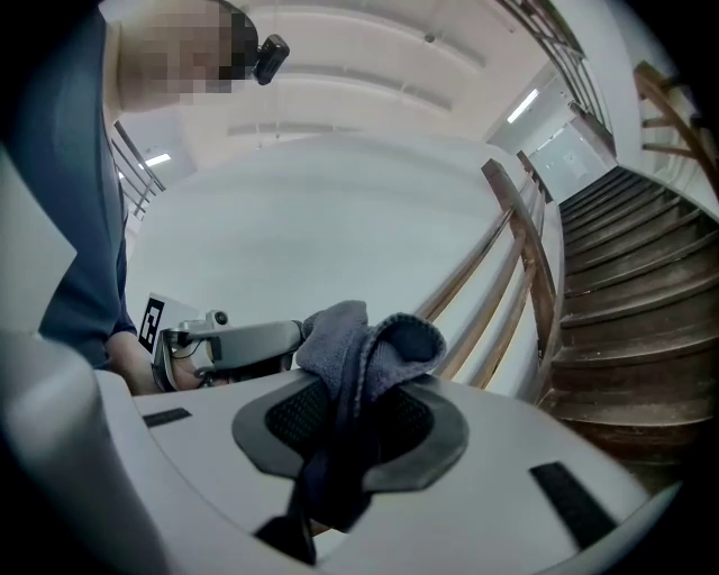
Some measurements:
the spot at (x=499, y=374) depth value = 0.613 m
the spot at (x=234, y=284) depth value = 0.449 m
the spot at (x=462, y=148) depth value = 1.078 m
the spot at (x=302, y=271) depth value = 0.517 m
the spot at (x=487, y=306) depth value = 0.575 m
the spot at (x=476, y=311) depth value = 0.620 m
